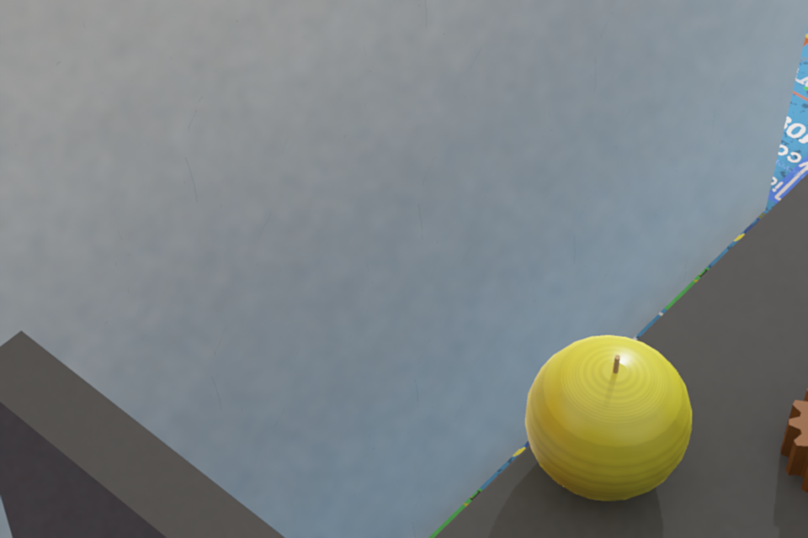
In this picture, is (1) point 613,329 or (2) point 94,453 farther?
(1) point 613,329

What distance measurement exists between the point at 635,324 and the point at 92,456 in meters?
1.52

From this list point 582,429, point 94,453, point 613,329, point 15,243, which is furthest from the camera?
point 613,329

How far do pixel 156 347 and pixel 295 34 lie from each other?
0.766 ft

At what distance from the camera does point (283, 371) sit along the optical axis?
1.39 metres

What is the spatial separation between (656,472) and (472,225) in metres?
0.73

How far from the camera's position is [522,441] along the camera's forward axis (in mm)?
1883

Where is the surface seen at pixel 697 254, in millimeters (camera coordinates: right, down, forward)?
(320, -16, 2003)

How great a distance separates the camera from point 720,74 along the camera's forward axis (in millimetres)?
1773

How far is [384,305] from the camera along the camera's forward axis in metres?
1.47

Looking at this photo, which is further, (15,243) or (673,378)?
(15,243)

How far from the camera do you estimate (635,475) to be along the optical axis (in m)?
0.79

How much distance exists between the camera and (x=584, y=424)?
78.4cm

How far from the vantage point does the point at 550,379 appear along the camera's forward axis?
2.629 ft

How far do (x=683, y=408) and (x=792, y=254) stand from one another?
6.47 inches

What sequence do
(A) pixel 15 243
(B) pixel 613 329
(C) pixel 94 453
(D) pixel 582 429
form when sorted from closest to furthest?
(C) pixel 94 453 < (D) pixel 582 429 < (A) pixel 15 243 < (B) pixel 613 329

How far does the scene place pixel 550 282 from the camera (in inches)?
67.45

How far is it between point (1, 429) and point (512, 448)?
4.557ft

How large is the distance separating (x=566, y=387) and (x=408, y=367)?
777mm

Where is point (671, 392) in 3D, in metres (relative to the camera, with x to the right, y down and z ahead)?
(0.116, 0.054, 0.794)

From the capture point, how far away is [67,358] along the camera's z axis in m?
1.15

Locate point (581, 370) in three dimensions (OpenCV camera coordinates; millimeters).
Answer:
(77, 44, 795)
